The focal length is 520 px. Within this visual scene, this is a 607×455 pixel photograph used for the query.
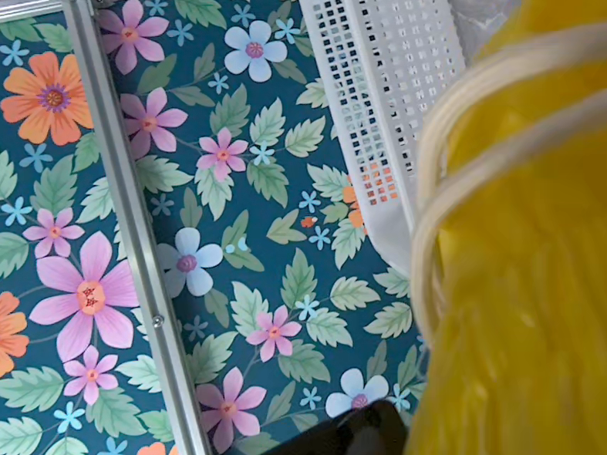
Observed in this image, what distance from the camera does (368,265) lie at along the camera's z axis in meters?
0.79

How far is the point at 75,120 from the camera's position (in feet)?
2.60

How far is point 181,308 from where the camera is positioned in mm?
785

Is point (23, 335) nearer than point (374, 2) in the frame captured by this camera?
No

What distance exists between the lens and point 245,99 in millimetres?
796

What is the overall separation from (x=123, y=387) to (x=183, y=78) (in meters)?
0.40

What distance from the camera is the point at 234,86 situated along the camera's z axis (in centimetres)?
79.6

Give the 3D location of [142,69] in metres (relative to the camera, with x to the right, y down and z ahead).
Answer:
(-0.215, -0.214, 0.796)

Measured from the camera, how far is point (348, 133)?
25.77 inches

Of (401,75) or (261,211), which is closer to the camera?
(401,75)

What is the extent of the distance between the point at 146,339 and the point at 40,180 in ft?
0.79

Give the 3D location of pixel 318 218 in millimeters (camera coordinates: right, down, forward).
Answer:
(30, -15, 789)

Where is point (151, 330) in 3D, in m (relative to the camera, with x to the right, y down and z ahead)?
(-0.176, 0.115, 0.747)

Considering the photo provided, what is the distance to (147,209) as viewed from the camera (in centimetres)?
78.9

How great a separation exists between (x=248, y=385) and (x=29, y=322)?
0.28 meters

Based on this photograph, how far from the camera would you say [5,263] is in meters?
0.79

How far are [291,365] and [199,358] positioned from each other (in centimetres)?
12.0

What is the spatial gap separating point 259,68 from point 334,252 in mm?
282

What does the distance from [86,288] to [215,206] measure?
182 mm

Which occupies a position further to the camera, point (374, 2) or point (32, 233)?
point (32, 233)

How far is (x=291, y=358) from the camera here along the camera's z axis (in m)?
0.78
